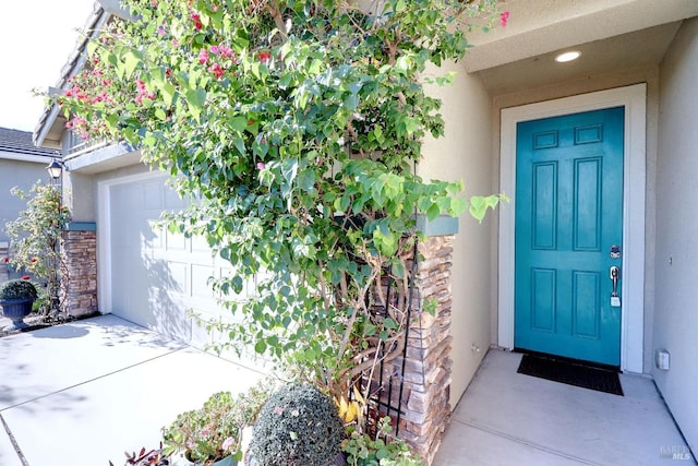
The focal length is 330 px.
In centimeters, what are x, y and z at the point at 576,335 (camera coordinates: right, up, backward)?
(231, -104, -336)

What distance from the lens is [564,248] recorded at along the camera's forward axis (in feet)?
11.1

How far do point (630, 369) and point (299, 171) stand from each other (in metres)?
3.65

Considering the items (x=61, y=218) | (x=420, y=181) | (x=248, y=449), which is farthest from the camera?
(x=61, y=218)

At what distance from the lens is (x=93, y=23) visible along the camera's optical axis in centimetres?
453

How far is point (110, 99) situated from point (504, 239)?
4.08m

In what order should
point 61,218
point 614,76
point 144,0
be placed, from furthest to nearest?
point 61,218
point 614,76
point 144,0

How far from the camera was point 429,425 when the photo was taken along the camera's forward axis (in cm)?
200

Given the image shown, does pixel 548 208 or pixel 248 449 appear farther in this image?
pixel 548 208

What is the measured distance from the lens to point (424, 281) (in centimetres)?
196

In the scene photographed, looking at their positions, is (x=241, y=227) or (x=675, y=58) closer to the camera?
(x=241, y=227)

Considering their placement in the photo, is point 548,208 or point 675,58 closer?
point 675,58

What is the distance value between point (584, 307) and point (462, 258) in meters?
1.62

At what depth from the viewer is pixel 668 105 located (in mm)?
2648

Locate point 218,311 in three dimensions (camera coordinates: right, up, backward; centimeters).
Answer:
(-146, -88, -370)

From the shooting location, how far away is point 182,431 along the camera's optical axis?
1.91 meters

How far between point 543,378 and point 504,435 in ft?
3.51

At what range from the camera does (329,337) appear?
2.06 meters

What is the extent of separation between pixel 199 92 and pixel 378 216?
1097 millimetres

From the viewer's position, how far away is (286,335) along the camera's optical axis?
2021mm

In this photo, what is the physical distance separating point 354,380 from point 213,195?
1437mm

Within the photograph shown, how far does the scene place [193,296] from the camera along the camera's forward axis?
3.99m

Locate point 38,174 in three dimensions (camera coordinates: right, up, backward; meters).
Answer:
(-8.30, 1.58, -8.83)
